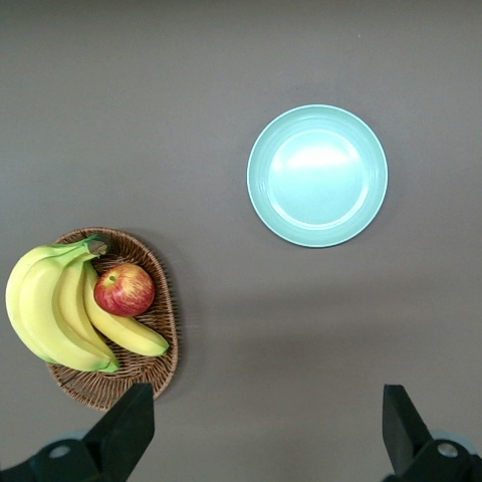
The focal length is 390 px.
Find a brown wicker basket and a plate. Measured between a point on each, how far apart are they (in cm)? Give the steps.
Brown wicker basket: pixel (97, 391), depth ≈ 59.8 cm
Plate: pixel (316, 171), depth ≈ 56.4 cm
Gap across the image ≈ 47.4 cm
Depth gap = 59.8 − 56.4 = 3.4 cm
Total distance = √(gap across the image² + depth gap²) = √(47.4² + 3.4²) = 47.5 cm
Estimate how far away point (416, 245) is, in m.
0.574
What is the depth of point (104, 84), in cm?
56.7
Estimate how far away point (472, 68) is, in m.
0.547
